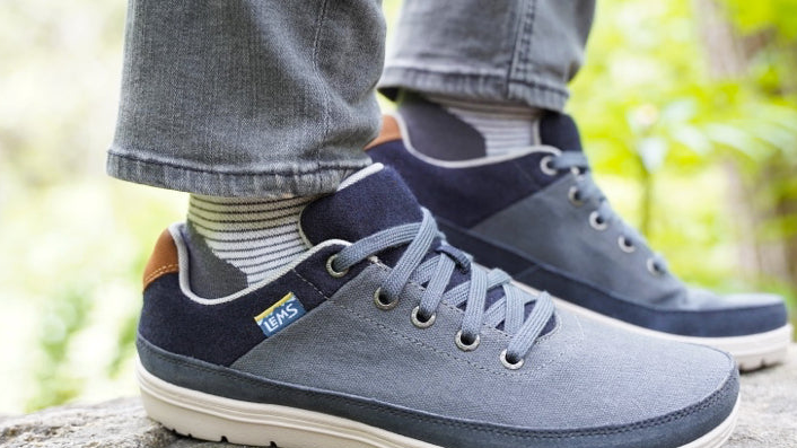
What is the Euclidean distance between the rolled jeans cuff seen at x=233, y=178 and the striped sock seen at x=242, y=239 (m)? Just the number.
0.048

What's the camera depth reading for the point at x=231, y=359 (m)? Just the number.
0.627

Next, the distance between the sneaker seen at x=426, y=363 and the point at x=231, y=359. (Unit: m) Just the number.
0.101

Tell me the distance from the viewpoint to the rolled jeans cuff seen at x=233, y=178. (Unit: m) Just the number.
0.586

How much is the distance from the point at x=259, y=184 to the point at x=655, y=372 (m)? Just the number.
0.213

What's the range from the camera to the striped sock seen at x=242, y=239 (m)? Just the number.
0.625

